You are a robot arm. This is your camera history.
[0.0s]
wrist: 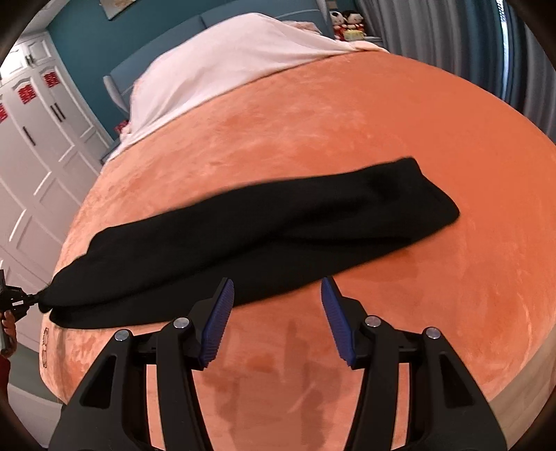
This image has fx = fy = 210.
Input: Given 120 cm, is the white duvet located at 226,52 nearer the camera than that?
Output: Yes.
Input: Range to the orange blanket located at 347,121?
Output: The orange blanket located at 347,121 lies at roughly 35.8 cm from the camera.
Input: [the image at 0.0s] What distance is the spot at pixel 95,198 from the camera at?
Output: Relative to the camera, the spot at pixel 95,198 sits at a depth of 67.0 cm.
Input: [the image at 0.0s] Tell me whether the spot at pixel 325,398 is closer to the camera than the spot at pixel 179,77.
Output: Yes.
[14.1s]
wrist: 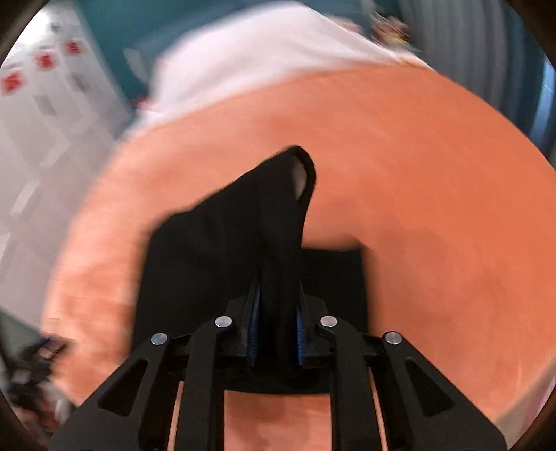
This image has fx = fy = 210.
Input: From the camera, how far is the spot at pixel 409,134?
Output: In camera coordinates, the spot at pixel 409,134 has a depth of 37.2 cm.
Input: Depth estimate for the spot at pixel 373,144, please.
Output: The spot at pixel 373,144 is at a depth of 38.1 cm.
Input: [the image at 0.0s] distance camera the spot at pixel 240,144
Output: The spot at pixel 240,144 lies at roughly 42.8 cm from the camera.
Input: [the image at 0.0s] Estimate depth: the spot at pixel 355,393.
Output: The distance from the camera to the spot at pixel 355,393 is 12.6 cm.
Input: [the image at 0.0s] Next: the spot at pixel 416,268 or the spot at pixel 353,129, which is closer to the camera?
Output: Between the spot at pixel 416,268 and the spot at pixel 353,129, the one that comes first in depth is the spot at pixel 416,268.
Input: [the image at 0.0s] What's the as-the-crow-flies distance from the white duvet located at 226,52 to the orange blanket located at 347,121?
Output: Going straight from the white duvet located at 226,52 to the orange blanket located at 347,121 covers 78.7 cm.
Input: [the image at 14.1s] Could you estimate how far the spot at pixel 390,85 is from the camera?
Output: The camera is separated from the spot at pixel 390,85 by 54.9 cm.
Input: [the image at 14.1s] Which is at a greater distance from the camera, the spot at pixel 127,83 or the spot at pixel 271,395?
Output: Checking the spot at pixel 127,83 against the spot at pixel 271,395, the farther from the camera turns out to be the spot at pixel 127,83.
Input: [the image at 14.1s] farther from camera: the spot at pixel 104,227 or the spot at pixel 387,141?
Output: Of the spot at pixel 104,227 and the spot at pixel 387,141, the more distant from the viewpoint is the spot at pixel 104,227.
